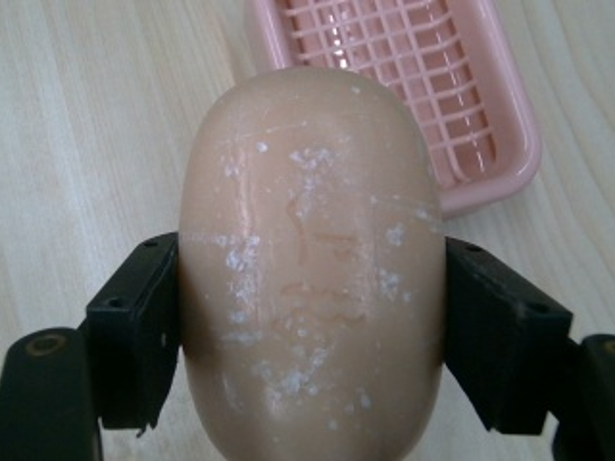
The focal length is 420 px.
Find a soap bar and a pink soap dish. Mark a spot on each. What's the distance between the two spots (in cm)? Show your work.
Soap bar: pixel (312, 266), depth ≈ 6.9 cm
Pink soap dish: pixel (427, 45), depth ≈ 16.1 cm
Difference in the image plane ≈ 9.5 cm
Depth difference = 16.1 - 6.9 = 9.2 cm
Straight-line distance = √(difference in the image plane² + depth difference²) = √(9.5² + 9.2²) = 13.2 cm
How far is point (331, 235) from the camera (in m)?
0.069
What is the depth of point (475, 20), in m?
0.151
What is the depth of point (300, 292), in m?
0.069
